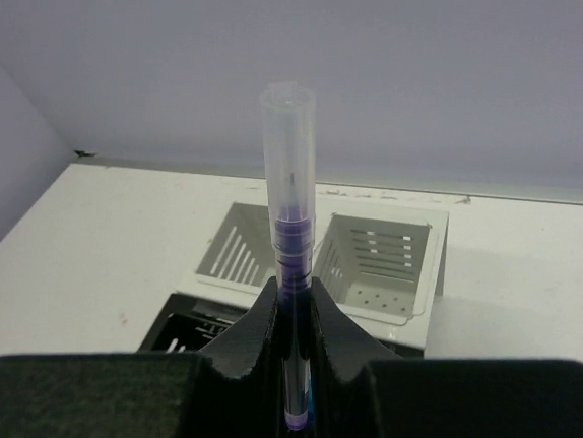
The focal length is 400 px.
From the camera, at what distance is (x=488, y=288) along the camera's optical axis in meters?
0.380

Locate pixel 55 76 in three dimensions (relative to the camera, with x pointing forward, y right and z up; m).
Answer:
(0.618, -0.361, 0.217)

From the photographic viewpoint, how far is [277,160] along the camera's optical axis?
8.6 centimetres

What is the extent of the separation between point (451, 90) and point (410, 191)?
12.6cm

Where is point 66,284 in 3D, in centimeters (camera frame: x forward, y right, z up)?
(52.4, -29.6, -8.6)

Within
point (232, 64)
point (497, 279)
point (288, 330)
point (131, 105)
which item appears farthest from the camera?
point (131, 105)

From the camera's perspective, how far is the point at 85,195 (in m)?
0.644

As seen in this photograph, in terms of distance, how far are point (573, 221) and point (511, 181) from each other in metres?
0.087

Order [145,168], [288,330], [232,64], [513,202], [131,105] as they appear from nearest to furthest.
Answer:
1. [288,330]
2. [513,202]
3. [232,64]
4. [131,105]
5. [145,168]

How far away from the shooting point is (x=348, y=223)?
0.315m

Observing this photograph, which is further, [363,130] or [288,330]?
[363,130]

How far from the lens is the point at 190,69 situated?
51.2cm

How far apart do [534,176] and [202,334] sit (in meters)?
0.406

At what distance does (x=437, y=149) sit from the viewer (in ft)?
1.561

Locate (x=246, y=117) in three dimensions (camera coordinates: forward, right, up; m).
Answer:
(0.543, -0.061, 0.136)

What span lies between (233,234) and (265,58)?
0.227 m

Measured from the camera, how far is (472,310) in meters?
0.369

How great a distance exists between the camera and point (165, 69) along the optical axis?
0.527 metres

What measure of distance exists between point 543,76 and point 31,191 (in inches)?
30.47

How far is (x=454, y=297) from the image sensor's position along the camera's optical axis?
15.05 inches

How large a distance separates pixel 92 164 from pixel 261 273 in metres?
0.474

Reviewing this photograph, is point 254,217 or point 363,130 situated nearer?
point 254,217

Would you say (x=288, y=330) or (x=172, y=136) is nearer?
(x=288, y=330)
